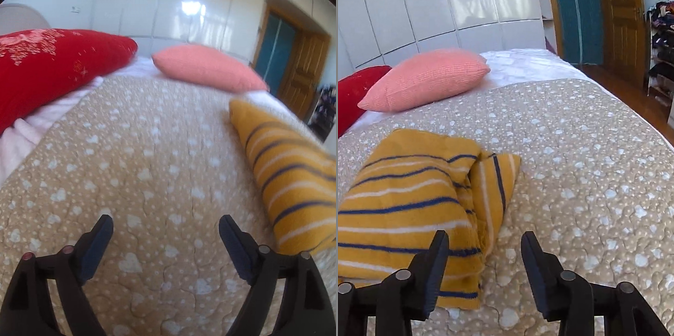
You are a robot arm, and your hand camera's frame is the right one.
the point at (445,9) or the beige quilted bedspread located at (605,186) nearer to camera beige quilted bedspread located at (605,186)
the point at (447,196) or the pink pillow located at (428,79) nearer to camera point at (447,196)
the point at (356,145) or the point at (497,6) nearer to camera point at (356,145)
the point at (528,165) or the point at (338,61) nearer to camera point at (528,165)
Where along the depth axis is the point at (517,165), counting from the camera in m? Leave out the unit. 0.284
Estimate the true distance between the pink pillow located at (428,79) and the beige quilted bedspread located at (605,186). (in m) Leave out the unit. 0.508
